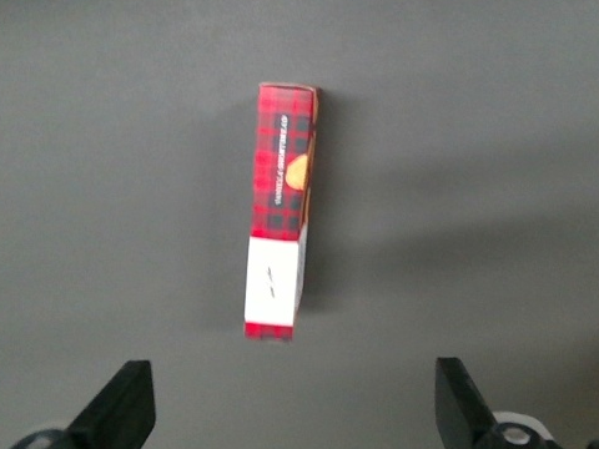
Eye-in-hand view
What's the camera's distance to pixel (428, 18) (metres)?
0.426 metres

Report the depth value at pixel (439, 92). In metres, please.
0.443 metres

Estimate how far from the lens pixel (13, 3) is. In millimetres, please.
454 millimetres

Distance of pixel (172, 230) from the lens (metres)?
0.503 metres

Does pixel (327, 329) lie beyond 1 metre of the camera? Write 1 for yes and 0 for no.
0

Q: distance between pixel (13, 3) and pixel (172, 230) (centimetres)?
25.5 centimetres

